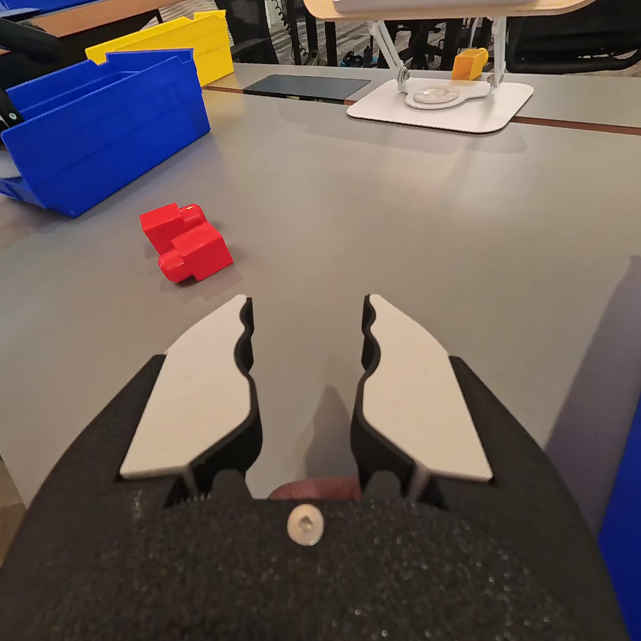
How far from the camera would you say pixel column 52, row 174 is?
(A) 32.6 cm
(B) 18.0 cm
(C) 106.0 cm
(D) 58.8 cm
A
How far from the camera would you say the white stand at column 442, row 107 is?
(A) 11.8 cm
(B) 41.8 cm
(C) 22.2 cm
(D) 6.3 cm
B
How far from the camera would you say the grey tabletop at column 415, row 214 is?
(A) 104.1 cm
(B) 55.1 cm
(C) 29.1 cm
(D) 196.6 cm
C
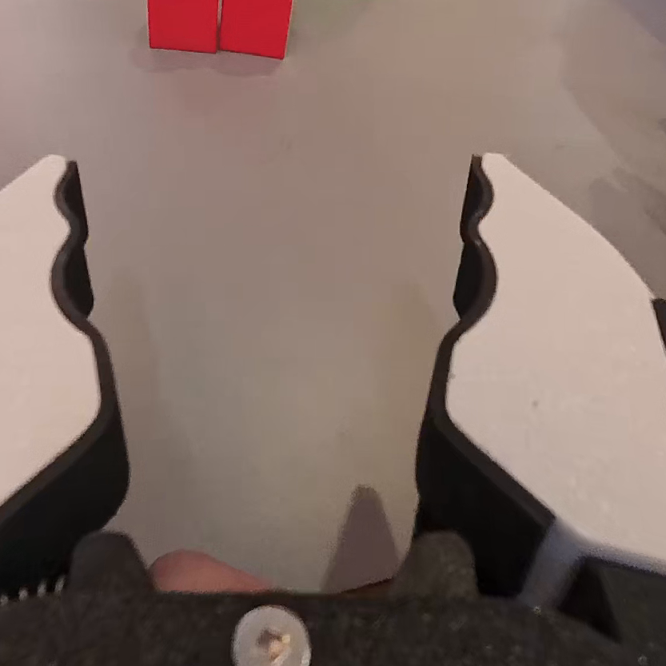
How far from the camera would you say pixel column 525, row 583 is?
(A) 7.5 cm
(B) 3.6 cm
A
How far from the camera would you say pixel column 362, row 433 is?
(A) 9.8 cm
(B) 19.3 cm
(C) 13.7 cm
B
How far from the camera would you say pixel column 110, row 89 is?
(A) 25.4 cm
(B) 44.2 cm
A
